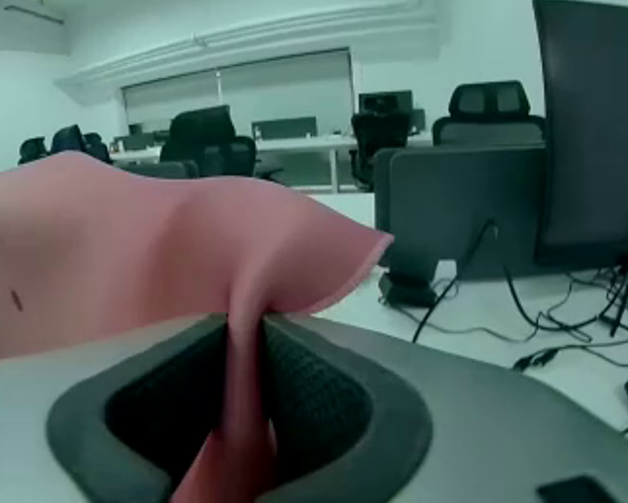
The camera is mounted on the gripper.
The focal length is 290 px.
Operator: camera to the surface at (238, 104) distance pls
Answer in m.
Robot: 3.39 meters
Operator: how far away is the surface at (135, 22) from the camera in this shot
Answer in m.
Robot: 2.58 meters
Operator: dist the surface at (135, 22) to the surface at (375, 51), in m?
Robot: 3.20 meters
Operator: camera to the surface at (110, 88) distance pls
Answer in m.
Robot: 3.21 meters
